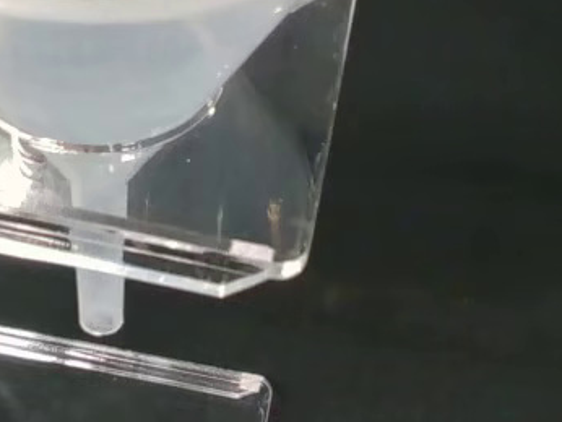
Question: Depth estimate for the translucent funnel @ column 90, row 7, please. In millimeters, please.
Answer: 115 mm.

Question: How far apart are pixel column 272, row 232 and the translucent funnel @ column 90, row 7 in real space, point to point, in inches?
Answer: 2.0 in.

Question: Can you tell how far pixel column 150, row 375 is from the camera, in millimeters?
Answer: 334 mm.

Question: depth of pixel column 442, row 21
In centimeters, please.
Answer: 47.9 cm.

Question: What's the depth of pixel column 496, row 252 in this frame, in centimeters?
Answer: 38.9 cm.

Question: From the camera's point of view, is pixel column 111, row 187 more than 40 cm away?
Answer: No.

